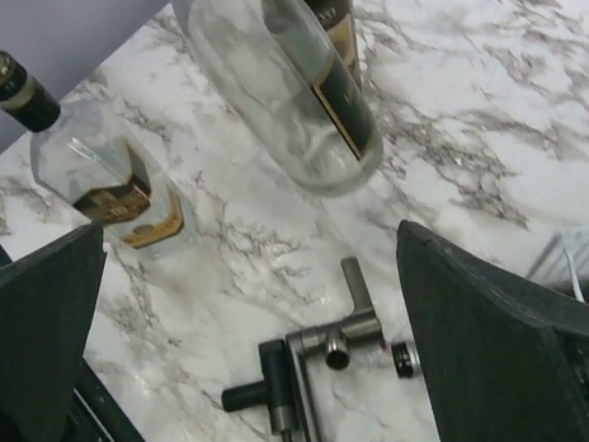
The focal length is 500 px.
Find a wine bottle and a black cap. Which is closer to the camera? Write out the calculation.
Wine bottle: pixel (88, 159), depth ~ 36.3 cm
Black cap: pixel (5, 83), depth ~ 30.5 cm
Depths: 30.5 < 36.3
Answer: black cap
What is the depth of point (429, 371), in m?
0.118
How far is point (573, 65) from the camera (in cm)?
52.6
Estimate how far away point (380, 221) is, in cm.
49.4
